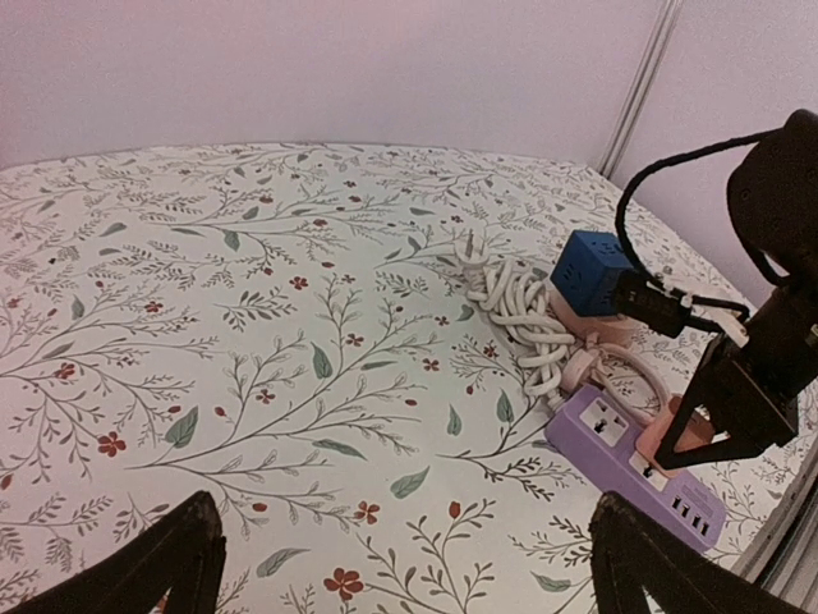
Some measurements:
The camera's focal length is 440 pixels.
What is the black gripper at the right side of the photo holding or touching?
A peach-coloured plug
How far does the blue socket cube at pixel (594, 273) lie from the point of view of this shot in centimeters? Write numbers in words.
Thirty-five centimetres
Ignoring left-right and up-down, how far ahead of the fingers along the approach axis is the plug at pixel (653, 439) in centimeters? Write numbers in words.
Thirteen centimetres
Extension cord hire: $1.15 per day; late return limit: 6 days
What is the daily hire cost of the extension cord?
The extension cord costs $1.15 per day to hire.
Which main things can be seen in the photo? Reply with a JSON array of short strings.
["purple power strip", "bundled white cord", "blue cube", "peach-coloured plug", "black robot gripper", "floral tablecloth"]
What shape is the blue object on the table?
A cube
